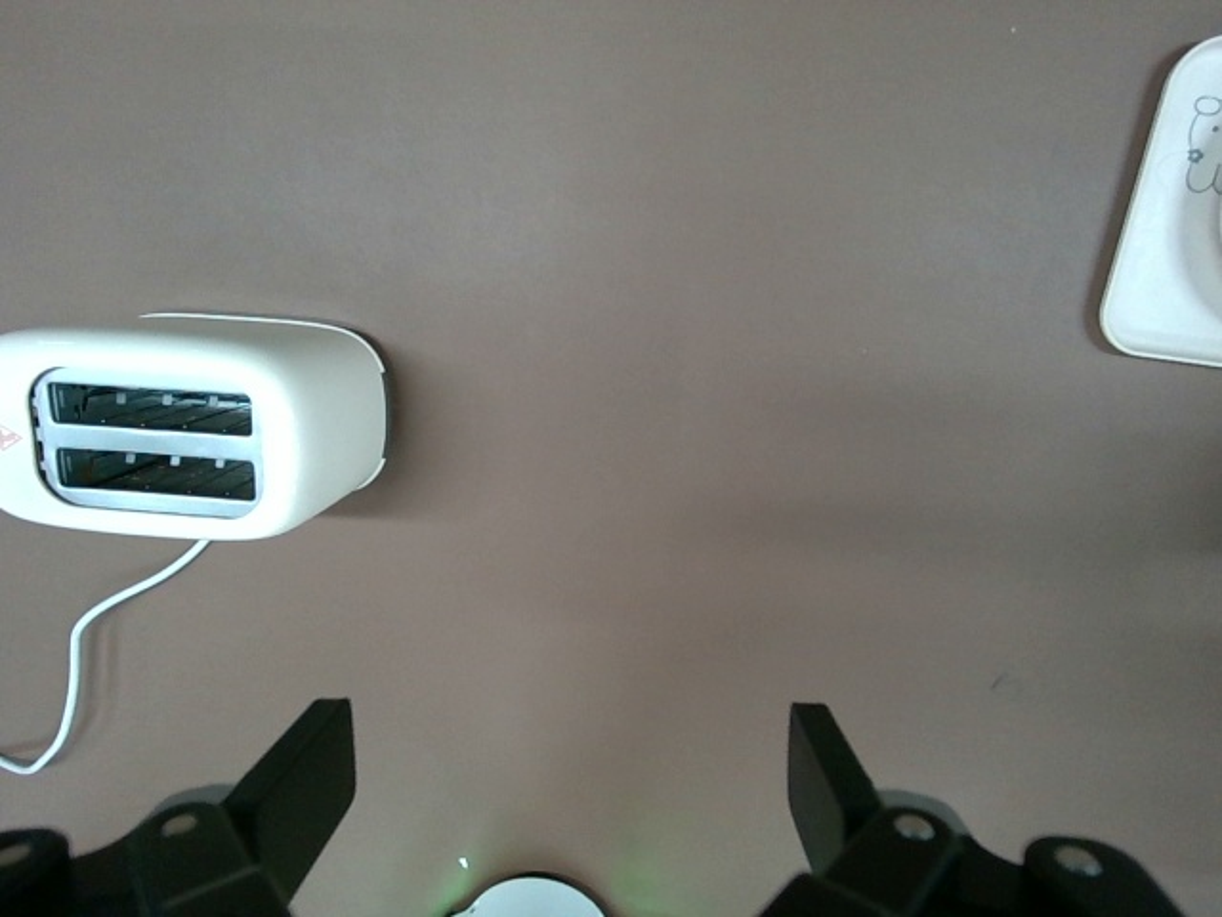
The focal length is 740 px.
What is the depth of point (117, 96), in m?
0.56
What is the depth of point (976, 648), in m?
0.63
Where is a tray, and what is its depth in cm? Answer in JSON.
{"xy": [1167, 209], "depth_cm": 54.0}
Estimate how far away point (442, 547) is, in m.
0.63
